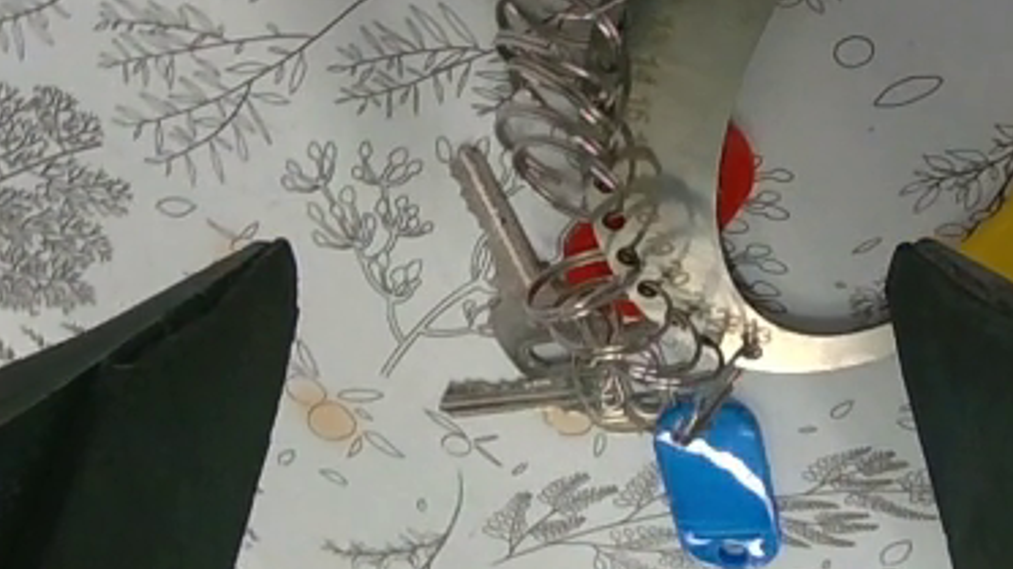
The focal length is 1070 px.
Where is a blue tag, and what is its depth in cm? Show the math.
Location: (714, 477)
Edge pixels: (665, 493), (769, 473)
Apparent size = sqrt((769 - 665)^2 + (493 - 473)^2) = 106 px
Real size: about 2.2 cm
Depth = focal length * real size / apparent size = 1070 * 2.2 / 106 = 22.2 cm
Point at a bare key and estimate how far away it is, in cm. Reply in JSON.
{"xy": [513, 287], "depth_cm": 21.2}
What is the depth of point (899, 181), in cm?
18.5
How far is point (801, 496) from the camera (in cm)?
22.3
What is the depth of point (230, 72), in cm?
20.5
